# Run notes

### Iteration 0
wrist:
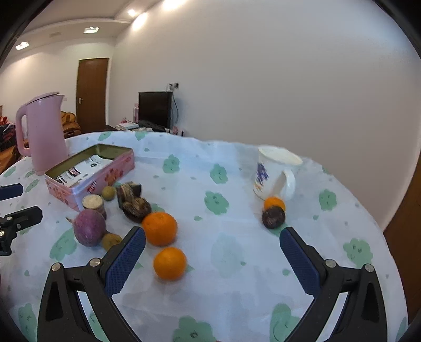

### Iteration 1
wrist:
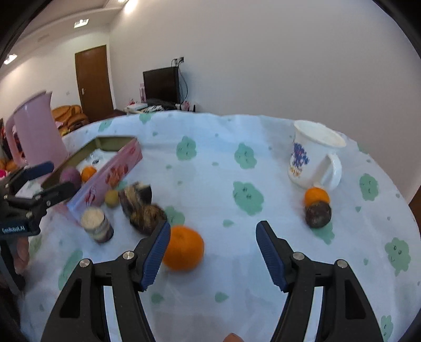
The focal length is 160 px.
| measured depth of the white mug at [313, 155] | 20.8 cm. |
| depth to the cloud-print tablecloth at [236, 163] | 30.4 cm. |
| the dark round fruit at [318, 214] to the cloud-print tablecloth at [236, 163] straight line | 17.6 cm. |
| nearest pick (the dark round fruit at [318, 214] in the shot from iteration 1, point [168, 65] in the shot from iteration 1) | The dark round fruit at [318, 214] in the shot from iteration 1. |
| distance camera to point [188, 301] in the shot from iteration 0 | 13.7 cm. |
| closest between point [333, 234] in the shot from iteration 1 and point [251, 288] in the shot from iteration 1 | Point [251, 288] in the shot from iteration 1. |
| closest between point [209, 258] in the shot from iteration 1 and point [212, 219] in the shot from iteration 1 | Point [209, 258] in the shot from iteration 1. |
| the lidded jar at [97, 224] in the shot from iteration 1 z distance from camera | 15.3 cm. |
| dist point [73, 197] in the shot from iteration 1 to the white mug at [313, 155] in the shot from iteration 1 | 35.1 cm. |
